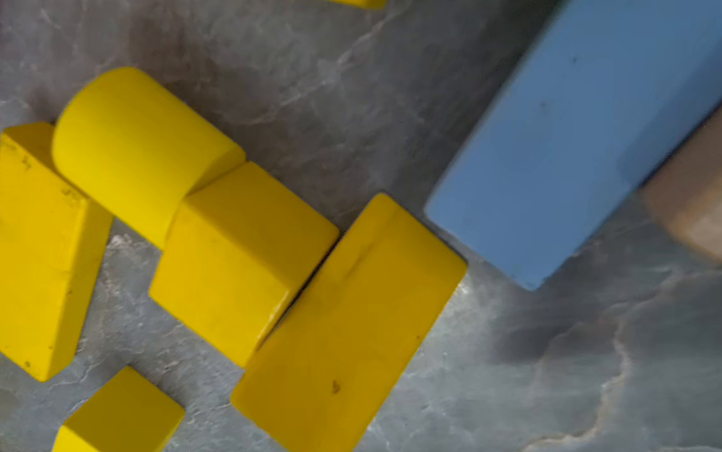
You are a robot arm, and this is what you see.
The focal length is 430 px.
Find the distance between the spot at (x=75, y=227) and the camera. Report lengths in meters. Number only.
0.122
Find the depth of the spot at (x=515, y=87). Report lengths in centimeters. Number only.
7.9
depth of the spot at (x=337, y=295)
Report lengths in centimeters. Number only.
9.8
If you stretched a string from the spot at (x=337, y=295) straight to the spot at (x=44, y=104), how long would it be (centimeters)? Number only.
10.5
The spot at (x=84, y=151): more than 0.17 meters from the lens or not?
No.
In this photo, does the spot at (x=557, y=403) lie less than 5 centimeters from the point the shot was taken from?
No.
